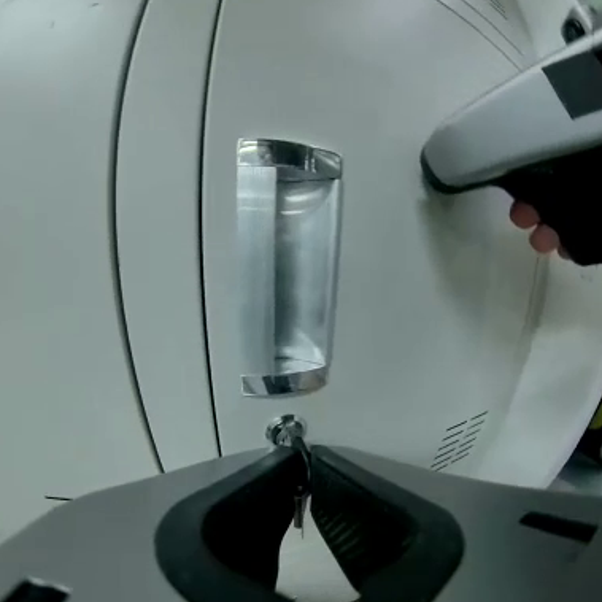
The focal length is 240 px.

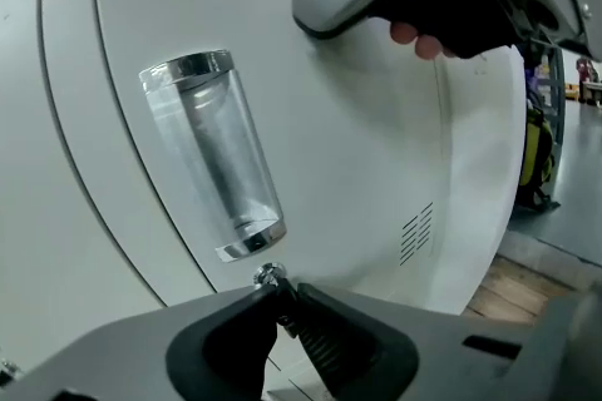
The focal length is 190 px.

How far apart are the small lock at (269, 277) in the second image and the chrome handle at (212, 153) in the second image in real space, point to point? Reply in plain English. 92 millimeters or so.
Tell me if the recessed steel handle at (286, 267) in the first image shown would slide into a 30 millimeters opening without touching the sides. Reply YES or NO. NO.
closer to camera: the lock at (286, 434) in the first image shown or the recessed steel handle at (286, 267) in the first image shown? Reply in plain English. Closer: the recessed steel handle
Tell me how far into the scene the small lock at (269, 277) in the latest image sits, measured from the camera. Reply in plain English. 128 millimeters, roughly.
